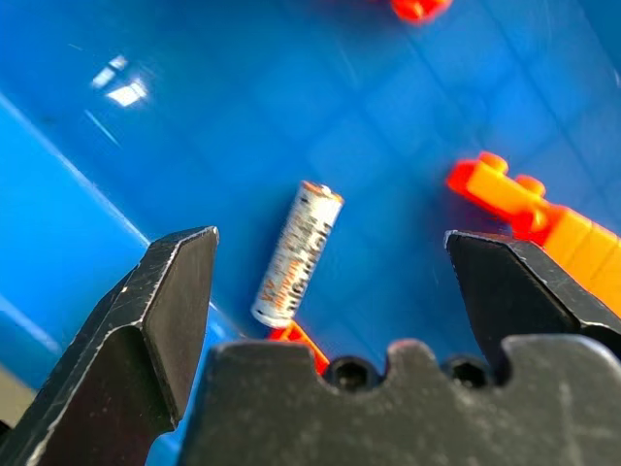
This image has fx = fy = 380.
I want to know how far the point at (141, 439) is from the camera. A rough figure will do.
Approx. 6 centimetres
From the camera, how far is the point at (142, 422)? A rough figure will do.
Approx. 6 centimetres
Compare the point at (216, 193) with the point at (185, 400): which one is closer to the camera?
The point at (185, 400)
distance camera the point at (176, 357)
A rough figure will do.
Approx. 7 centimetres
How far does the point at (216, 193) sit from the point at (141, 439)? A rough figure will do.
Approx. 8 centimetres
how far away is the point at (163, 53) from the camera in this shot
A rough figure will do.
Approx. 12 centimetres
Can you tell how far the point at (405, 125) is from the camera? A rough figure will do.
Approx. 13 centimetres
